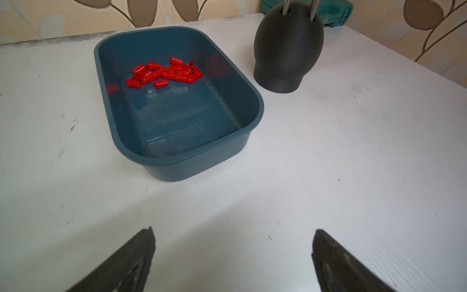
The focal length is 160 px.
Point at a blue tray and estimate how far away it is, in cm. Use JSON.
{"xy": [180, 127], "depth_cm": 24.4}
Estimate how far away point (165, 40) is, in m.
0.284
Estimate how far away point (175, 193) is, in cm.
19.2
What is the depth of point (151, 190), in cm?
19.1
